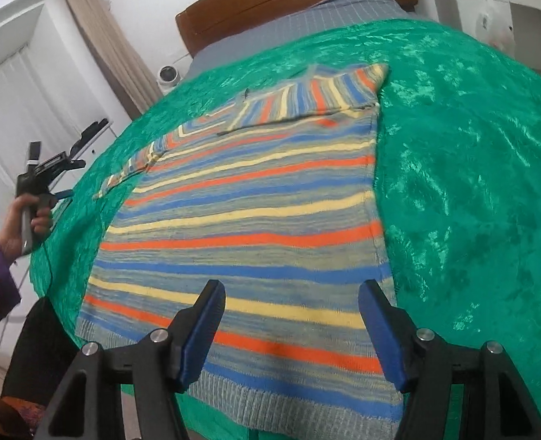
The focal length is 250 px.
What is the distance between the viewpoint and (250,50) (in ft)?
3.869

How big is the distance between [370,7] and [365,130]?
1.329 metres

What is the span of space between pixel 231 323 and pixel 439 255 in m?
0.129

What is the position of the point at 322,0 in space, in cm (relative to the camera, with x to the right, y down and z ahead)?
(29.3, -138.0, 113.4)

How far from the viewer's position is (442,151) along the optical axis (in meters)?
0.164

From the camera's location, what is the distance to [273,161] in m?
0.243

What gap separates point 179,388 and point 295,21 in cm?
163.3

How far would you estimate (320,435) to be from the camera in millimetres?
88

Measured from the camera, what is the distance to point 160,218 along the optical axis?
26.3cm

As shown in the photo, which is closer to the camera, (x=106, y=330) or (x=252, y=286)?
(x=252, y=286)

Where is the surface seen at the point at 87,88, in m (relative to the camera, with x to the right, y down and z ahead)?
(-1.765, -1.220, 1.705)

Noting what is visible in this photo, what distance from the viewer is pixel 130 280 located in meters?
0.216

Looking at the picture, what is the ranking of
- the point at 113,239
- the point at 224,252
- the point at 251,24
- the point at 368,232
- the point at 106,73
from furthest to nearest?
the point at 106,73
the point at 251,24
the point at 113,239
the point at 224,252
the point at 368,232

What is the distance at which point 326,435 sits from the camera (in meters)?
0.088

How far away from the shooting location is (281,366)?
119mm

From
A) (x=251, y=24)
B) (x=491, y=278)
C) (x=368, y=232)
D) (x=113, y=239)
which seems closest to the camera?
(x=491, y=278)

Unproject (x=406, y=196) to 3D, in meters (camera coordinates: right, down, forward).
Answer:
(0.090, -0.015, 0.152)

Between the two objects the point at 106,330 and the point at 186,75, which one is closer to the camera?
the point at 106,330

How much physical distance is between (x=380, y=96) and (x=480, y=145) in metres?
0.169

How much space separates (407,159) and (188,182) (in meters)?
0.236

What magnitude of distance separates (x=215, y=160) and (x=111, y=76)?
8.013ft

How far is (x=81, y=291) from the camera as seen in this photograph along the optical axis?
0.254 metres
